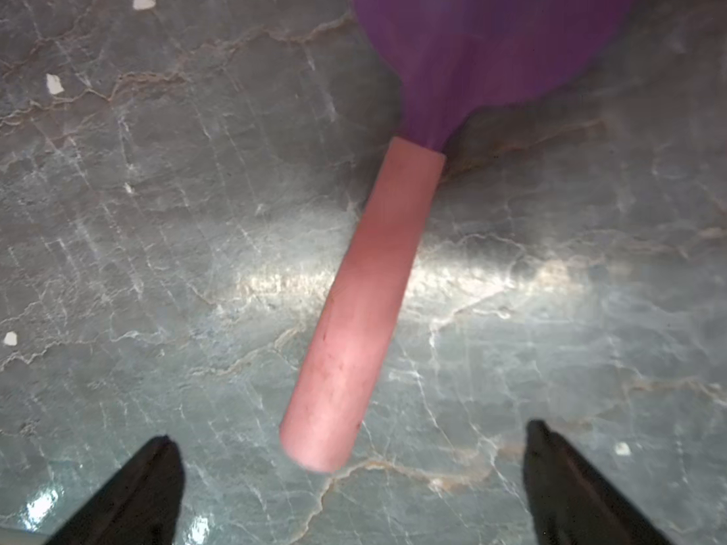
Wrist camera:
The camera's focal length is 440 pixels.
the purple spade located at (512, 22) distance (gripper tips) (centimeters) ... 11.0
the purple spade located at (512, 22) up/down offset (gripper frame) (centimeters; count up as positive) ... 7.7
